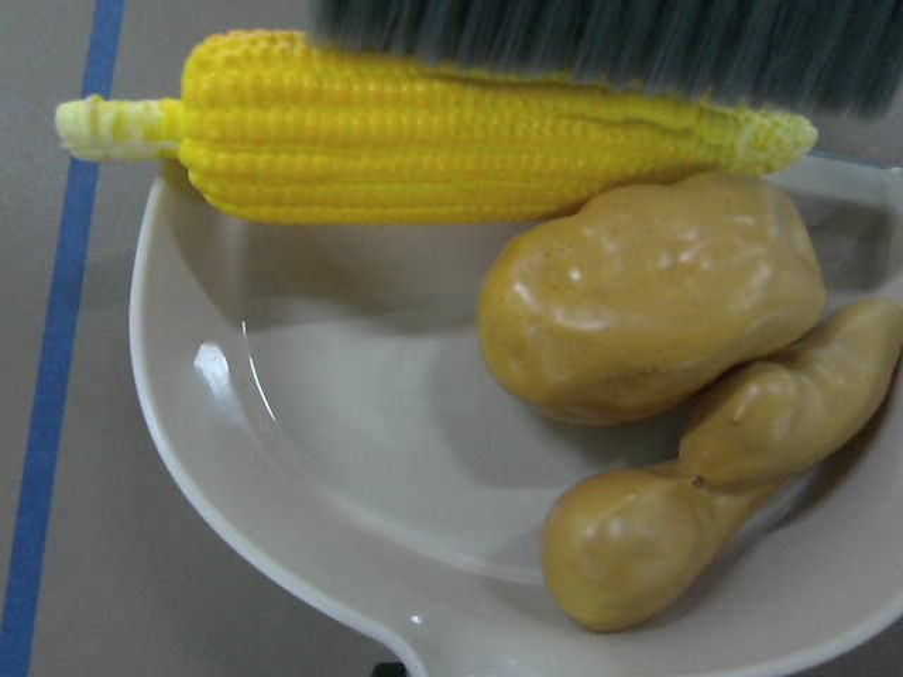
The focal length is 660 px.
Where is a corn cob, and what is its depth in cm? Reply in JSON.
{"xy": [289, 130], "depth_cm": 16.5}
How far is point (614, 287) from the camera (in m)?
0.165
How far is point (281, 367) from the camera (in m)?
0.208
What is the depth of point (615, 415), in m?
0.176
